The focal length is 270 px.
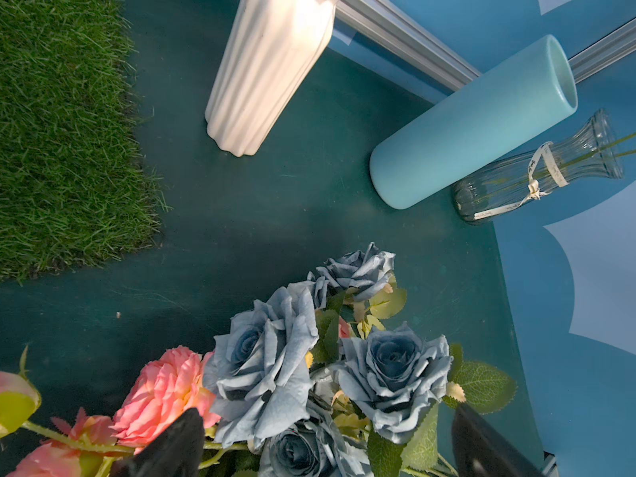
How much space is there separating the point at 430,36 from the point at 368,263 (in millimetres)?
334

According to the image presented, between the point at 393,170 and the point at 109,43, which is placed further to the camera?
the point at 393,170

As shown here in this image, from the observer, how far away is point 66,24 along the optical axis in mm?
215

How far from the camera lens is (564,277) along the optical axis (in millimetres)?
509

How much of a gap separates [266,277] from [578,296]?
1.976ft

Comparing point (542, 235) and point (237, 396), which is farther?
point (542, 235)

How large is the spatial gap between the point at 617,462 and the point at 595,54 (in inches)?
26.60

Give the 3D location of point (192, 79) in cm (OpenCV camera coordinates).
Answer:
(-12.1, -14.2, 27.2)

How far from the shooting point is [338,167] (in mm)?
352

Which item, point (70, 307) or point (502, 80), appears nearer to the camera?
point (70, 307)

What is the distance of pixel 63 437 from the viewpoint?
150 mm

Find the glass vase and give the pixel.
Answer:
(540, 170)

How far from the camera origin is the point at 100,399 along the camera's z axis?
0.601ft

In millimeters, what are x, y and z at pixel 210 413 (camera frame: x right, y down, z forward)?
(-69, 106, 167)

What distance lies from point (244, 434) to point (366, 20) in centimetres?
39.8

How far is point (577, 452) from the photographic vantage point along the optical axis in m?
0.471

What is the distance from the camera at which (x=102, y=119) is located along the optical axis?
21.5cm

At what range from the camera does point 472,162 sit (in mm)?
296
